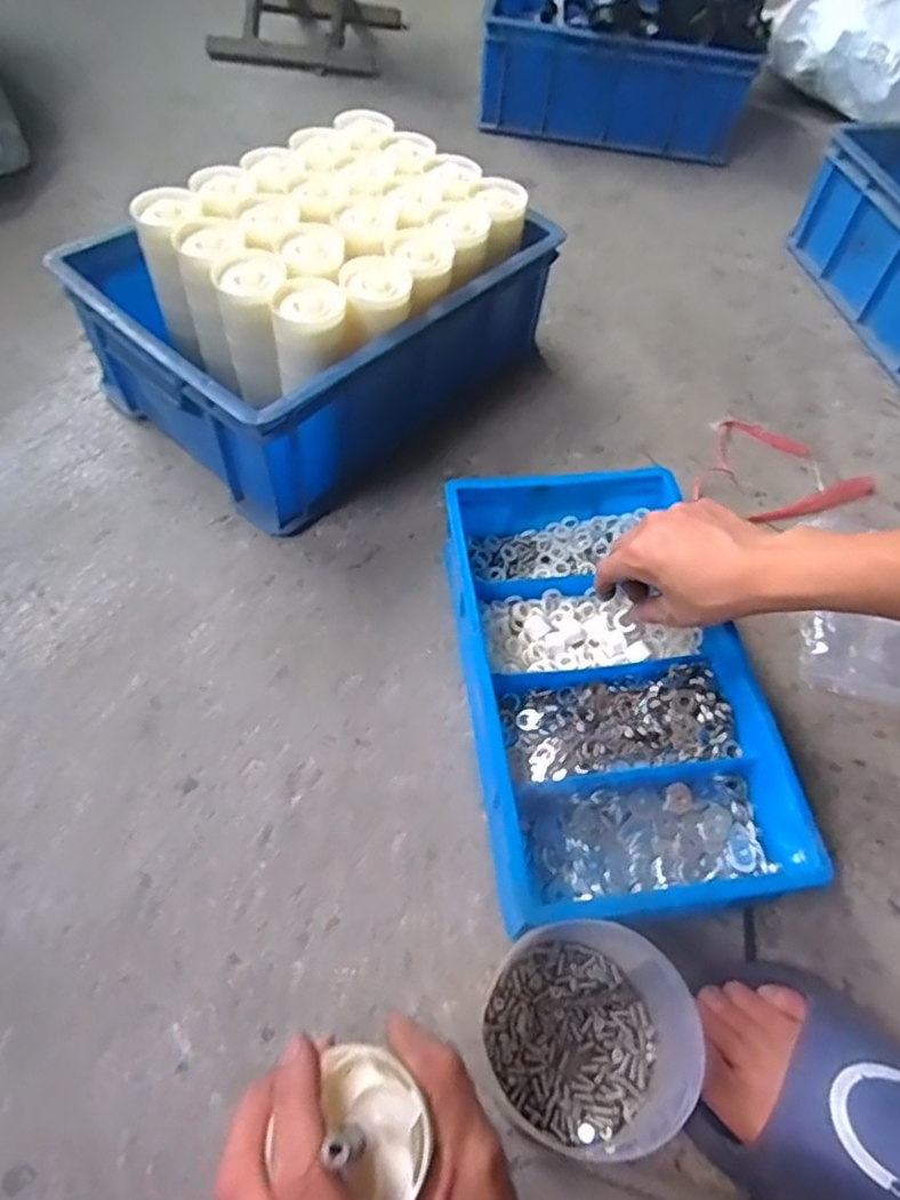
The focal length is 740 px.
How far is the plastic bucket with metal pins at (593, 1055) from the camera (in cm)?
43.3
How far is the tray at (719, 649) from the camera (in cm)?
56.1
